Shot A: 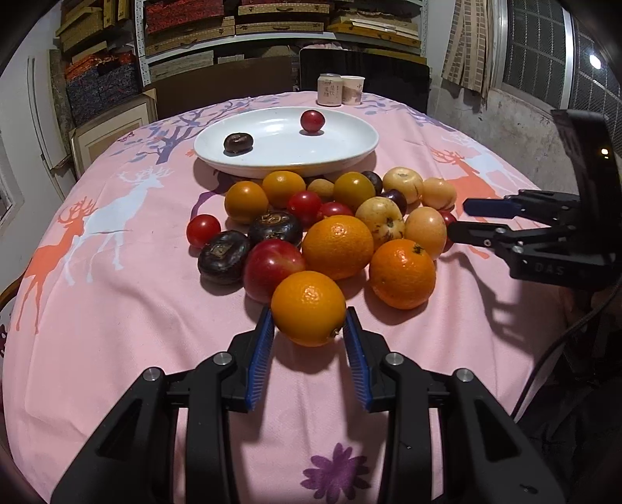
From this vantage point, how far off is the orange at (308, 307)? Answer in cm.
10.1
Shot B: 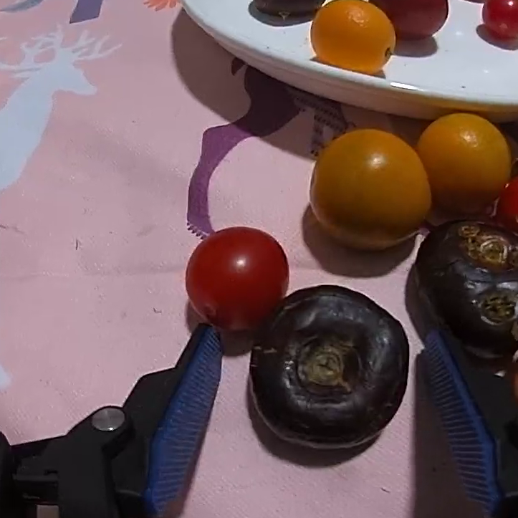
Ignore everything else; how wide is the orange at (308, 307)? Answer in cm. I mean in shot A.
3.5
